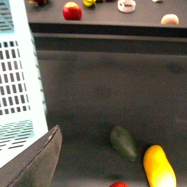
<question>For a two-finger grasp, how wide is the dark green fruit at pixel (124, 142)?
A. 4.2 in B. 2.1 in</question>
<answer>B.</answer>
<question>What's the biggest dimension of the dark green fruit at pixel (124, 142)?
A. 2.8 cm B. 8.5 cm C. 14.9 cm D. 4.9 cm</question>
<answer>B.</answer>
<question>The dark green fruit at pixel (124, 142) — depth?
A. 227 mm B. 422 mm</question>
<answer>B.</answer>
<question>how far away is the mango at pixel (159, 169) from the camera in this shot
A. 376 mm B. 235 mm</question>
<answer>A.</answer>
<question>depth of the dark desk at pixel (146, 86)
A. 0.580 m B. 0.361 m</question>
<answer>A.</answer>
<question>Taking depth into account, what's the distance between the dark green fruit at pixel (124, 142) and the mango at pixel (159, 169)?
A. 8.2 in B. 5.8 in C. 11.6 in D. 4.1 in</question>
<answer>D.</answer>
